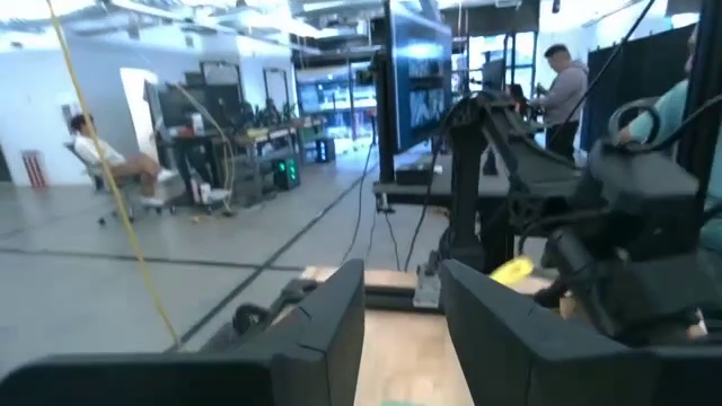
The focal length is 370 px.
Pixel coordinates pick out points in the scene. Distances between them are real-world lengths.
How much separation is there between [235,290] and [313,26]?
4562 mm

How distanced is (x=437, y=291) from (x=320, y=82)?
5561 millimetres

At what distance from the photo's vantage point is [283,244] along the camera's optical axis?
11.434 ft

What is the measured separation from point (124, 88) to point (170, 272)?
3.544 meters

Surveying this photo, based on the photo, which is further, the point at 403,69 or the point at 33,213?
the point at 33,213

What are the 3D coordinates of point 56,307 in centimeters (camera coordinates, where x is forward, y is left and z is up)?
(260.5, 221.3, -72.8)

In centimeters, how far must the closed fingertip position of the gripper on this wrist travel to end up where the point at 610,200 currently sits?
25.6

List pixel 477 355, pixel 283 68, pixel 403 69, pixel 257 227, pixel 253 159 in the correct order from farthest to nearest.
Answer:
pixel 283 68, pixel 253 159, pixel 257 227, pixel 403 69, pixel 477 355

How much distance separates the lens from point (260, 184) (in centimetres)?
495.5

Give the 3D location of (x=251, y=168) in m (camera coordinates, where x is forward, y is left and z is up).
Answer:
(4.921, 1.521, 0.510)

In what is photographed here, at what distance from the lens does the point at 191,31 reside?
5.341 m

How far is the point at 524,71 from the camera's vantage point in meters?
4.958

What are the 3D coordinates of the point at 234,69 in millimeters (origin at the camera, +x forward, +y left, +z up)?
(5387, 1923, 2032)

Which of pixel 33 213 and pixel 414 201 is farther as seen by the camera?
pixel 33 213

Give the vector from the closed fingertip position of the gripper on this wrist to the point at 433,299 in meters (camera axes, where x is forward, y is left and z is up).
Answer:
(0.644, -0.134, -0.173)

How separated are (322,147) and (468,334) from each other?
20.251 feet

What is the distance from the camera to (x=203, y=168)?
4.641m

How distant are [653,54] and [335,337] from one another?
14.854 feet

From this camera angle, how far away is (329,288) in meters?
0.085

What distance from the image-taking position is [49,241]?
12.944 feet

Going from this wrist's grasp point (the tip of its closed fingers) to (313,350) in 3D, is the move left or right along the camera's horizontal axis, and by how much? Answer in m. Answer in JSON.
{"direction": "left", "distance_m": 0.018}

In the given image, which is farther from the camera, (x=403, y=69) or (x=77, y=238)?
(x=77, y=238)

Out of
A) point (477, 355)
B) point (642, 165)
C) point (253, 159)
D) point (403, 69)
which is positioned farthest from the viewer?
point (253, 159)

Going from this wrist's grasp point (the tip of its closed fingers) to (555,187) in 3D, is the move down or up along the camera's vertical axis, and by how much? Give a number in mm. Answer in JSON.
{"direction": "up", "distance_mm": 38}

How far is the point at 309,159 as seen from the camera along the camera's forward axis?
250.27 inches

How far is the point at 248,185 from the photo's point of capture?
490.0 cm

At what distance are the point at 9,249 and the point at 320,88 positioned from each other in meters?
4.342
